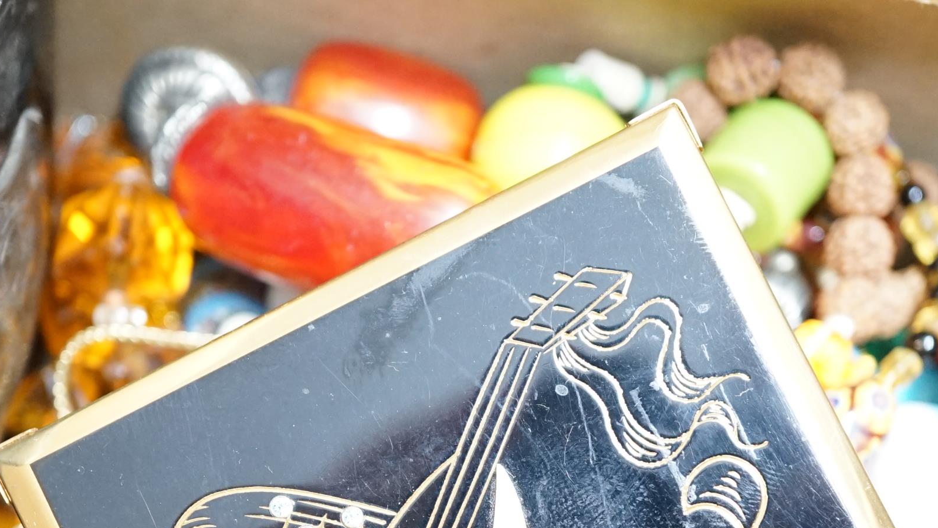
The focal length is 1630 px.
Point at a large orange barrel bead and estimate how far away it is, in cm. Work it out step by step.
Pixel: (310, 191)
Opposite edges: (169, 182), (488, 194)
Size in the image = √((488 - 169)² + (194 - 182)²) = 319 px
Actual size ≈ 3.7 cm
Depth = focal length × actual size / size in the image = 1630 × 3.7 / 319 = 18.9 cm
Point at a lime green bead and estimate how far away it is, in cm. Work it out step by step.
Pixel: (770, 168)
Opposite edges: (767, 250), (772, 98)
Size in the image = √((772 - 767)² + (250 - 98)²) = 152 px
Actual size ≈ 1.8 cm
Depth = focal length × actual size / size in the image = 1630 × 1.8 / 152 = 19.3 cm
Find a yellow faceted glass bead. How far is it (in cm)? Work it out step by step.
Pixel: (115, 256)
Opposite edges: (41, 335), (170, 200)
Size in the image = √((170 - 41)² + (335 - 200)²) = 187 px
Actual size ≈ 2.3 cm
Depth = focal length × actual size / size in the image = 1630 × 2.3 / 187 = 20.0 cm
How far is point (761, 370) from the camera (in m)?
0.17
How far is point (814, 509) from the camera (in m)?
0.17
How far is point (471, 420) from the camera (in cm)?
16.7
